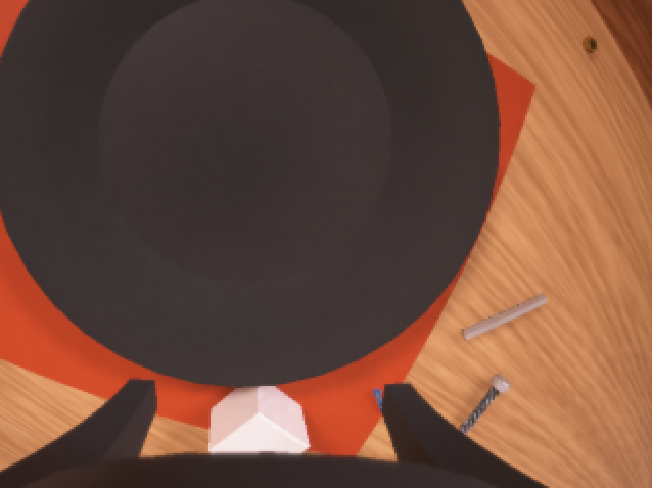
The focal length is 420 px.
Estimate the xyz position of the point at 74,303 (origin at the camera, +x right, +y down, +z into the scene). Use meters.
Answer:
(-0.124, 0.030, 0.179)

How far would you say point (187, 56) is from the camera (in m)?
0.172

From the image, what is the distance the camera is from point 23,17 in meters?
0.132

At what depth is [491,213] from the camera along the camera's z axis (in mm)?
234

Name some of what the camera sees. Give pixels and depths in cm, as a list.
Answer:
- cube (258,423): 19.9 cm
- plate (244,133): 18.9 cm
- bolt (485,401): 27.0 cm

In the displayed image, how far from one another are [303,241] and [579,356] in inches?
9.99

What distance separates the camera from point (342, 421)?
258 mm

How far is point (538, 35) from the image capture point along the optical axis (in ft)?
0.680

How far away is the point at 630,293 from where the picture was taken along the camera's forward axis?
287 millimetres

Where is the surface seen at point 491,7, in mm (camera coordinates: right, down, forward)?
(97, -131, 197)

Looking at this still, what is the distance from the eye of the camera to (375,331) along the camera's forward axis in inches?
8.54

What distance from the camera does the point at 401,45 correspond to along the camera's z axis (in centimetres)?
18.5
